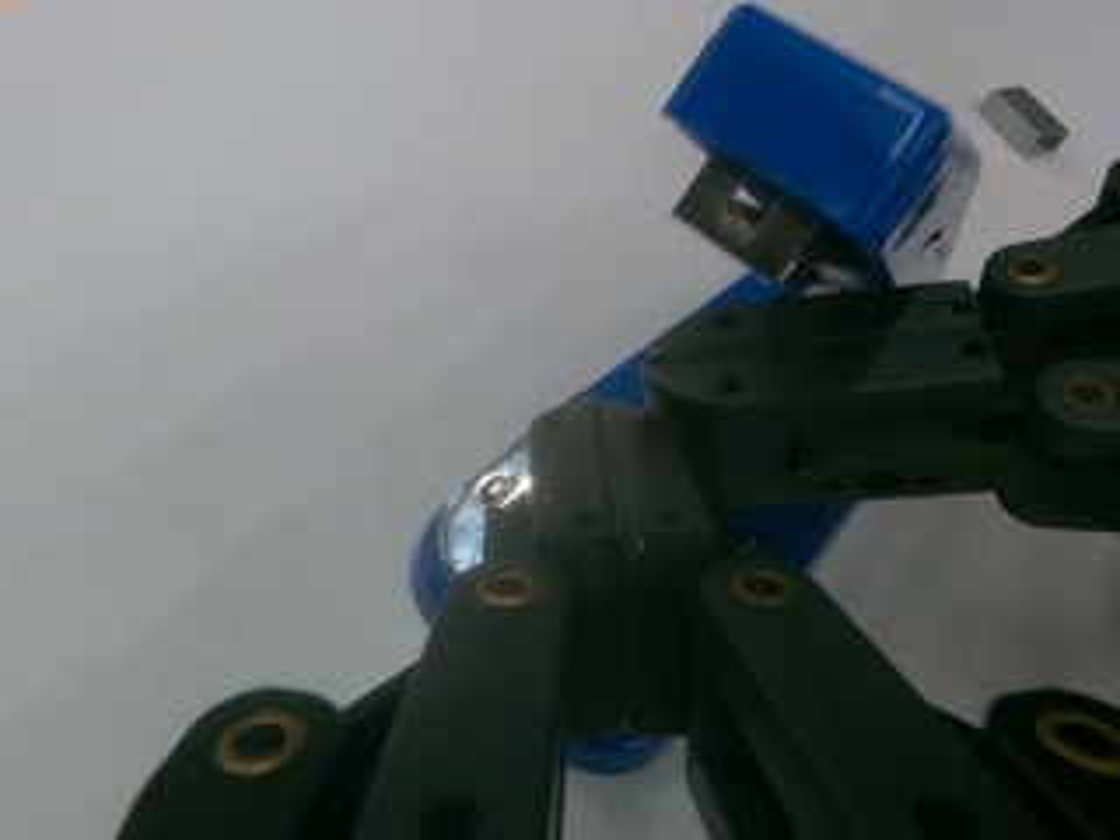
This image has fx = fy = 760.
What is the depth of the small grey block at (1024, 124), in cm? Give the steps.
Real size ≈ 2.5 cm
Endpoints: (991, 93), (1050, 147)
Size in the image = √((1050 − 991)² + (147 − 93)²) = 80 px
Depth = focal length × real size / size in the image = 760 × 2.5 / 80 = 23.8 cm
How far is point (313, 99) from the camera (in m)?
0.215
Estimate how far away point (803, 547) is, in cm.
14.5
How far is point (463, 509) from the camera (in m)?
0.130
